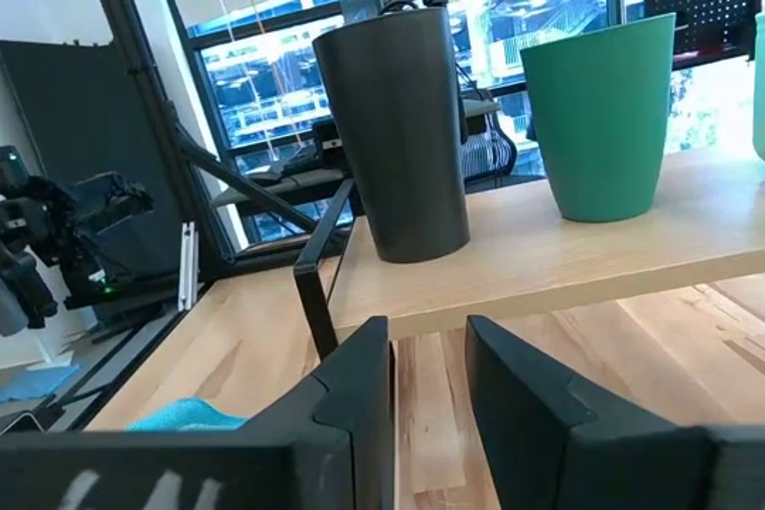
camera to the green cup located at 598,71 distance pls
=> ~22.7 centimeters.
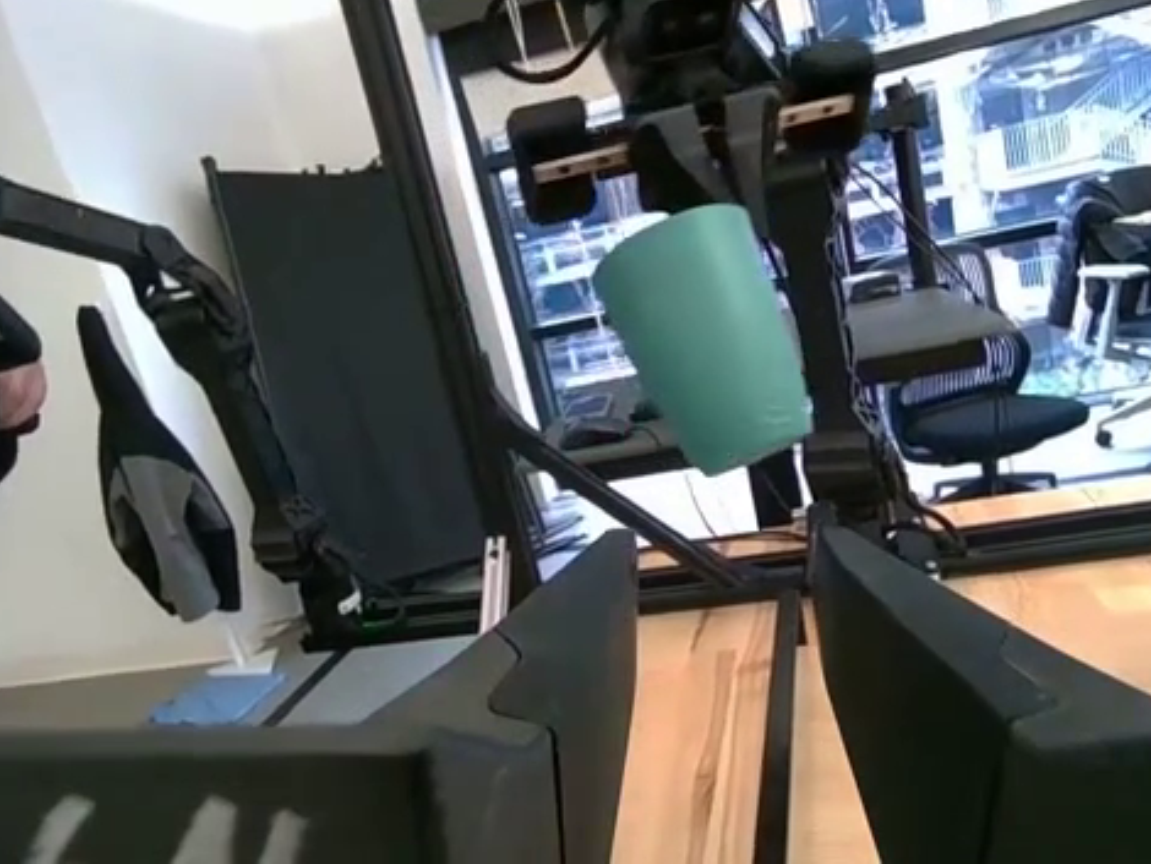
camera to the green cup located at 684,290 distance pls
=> ~32.8 centimeters.
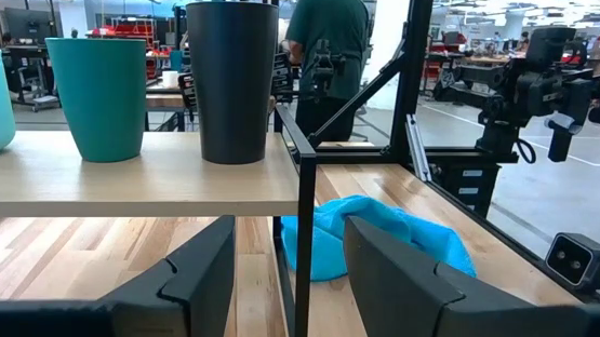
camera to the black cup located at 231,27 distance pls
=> ~25.8 centimeters.
